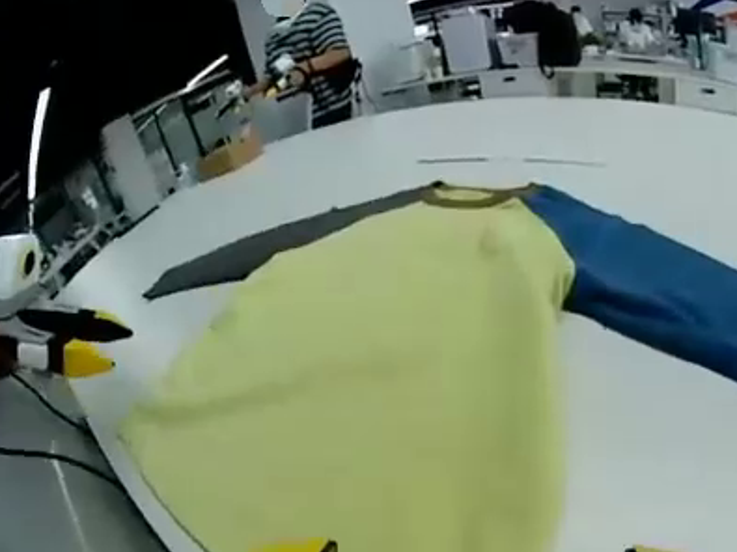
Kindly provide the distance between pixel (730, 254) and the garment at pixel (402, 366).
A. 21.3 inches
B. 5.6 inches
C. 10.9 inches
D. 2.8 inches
C
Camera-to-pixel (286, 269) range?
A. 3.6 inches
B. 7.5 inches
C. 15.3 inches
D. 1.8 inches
C
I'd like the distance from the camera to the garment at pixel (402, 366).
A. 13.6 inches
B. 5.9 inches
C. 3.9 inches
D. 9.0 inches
D
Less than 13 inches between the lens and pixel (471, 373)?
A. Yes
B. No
A
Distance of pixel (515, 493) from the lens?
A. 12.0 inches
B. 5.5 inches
B
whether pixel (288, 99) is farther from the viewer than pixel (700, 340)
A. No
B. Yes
B
